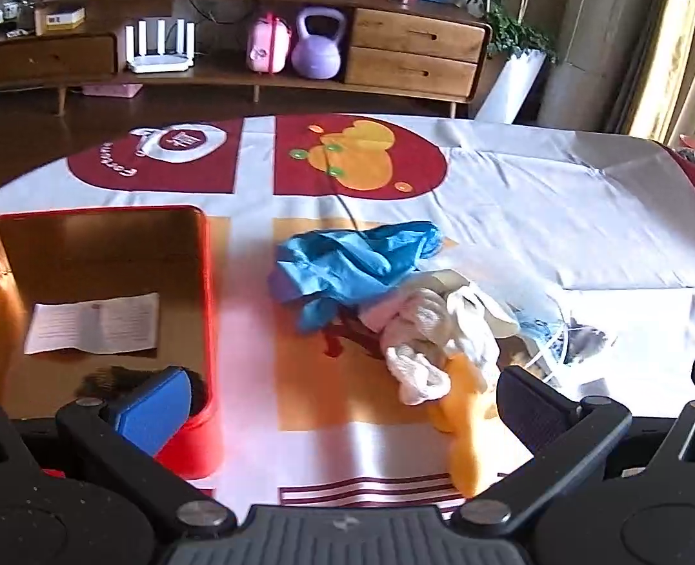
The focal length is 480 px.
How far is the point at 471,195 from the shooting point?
21.12 inches

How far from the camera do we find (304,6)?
60.48 inches

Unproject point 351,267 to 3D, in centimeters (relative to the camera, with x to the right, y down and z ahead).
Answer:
(0.3, -1.1, 35.4)

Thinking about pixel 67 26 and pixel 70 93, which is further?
pixel 70 93

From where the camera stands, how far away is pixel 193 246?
1.187ft

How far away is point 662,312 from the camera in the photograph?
421 millimetres

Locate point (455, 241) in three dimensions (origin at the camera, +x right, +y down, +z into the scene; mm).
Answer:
(106, -40, 465)

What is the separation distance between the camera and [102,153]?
49.4 cm

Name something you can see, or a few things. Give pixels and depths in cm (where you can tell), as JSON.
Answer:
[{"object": "paper sheet", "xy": [93, 323], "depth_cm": 30.8}, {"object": "red box", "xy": [204, 316]}]

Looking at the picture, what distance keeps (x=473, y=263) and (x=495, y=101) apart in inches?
65.72

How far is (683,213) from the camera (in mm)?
566

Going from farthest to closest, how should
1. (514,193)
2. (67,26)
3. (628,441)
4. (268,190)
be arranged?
(67,26), (514,193), (268,190), (628,441)

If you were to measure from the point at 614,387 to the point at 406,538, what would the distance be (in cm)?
35.3

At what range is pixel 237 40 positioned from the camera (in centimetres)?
174.8

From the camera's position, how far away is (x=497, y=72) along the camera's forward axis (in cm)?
170.8

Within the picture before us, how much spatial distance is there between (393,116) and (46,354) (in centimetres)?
56.2

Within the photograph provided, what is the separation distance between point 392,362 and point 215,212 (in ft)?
0.809

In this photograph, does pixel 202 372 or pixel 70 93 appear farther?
pixel 70 93
